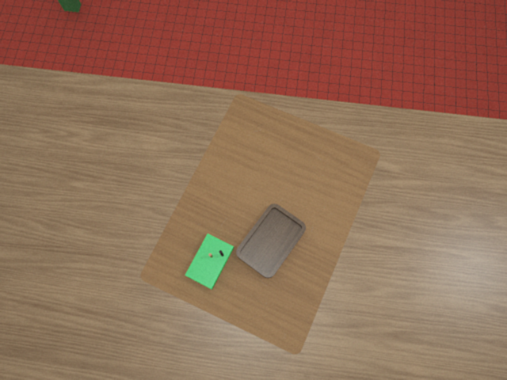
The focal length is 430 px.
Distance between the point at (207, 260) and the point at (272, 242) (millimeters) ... 99
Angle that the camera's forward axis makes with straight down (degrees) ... 17
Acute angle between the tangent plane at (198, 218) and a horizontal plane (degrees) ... 0
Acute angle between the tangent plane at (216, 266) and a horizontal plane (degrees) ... 1
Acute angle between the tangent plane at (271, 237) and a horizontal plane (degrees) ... 0
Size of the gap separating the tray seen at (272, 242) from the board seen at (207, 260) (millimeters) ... 6
